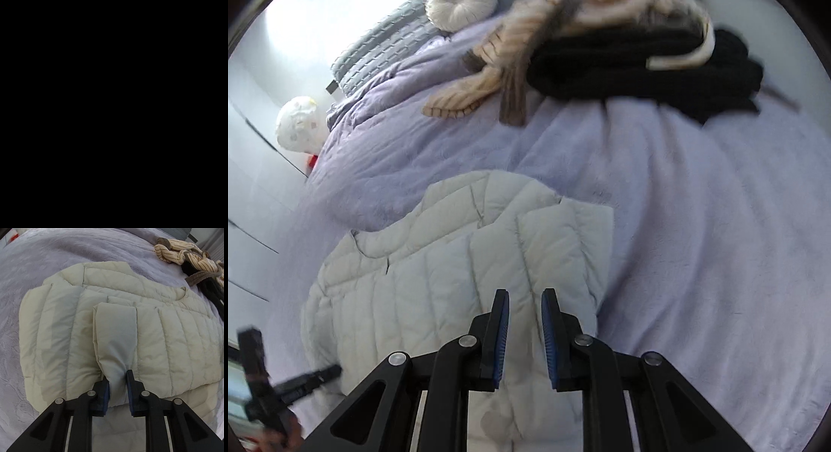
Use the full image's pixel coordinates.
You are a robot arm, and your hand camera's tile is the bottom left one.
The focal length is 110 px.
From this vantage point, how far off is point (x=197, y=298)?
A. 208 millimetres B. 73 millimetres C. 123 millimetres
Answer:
A.
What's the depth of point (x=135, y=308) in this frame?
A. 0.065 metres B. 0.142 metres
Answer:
B.
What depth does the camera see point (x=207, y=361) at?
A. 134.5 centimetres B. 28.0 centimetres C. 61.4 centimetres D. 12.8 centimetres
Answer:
D.
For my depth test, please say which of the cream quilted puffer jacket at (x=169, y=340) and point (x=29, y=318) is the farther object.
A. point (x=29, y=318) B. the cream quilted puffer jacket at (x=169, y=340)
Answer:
B.
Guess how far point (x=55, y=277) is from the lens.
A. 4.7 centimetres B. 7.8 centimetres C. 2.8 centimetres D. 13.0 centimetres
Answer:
D.
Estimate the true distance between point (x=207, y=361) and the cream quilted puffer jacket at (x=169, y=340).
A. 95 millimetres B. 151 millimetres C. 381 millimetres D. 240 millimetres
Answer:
A.
